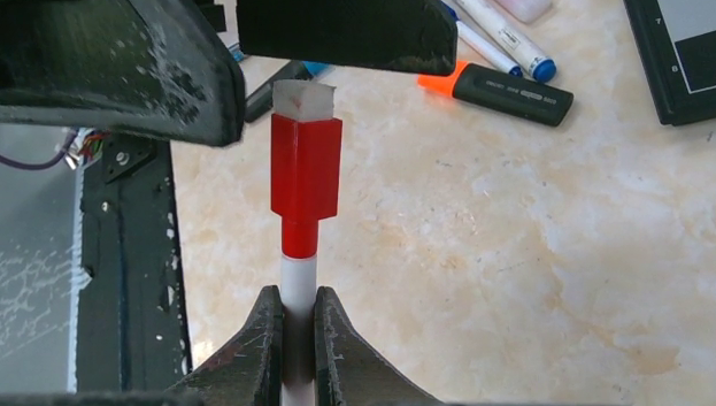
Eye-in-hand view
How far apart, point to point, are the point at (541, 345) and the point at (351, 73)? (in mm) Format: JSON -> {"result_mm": 263}
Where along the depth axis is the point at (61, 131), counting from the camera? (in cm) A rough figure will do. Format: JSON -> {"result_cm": 59}
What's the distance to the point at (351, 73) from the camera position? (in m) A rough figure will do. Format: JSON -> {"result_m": 0.43}
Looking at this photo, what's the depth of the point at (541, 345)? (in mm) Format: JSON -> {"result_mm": 271}
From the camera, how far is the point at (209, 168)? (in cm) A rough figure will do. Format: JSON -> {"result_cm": 45}
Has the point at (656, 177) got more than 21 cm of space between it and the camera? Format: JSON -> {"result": true}
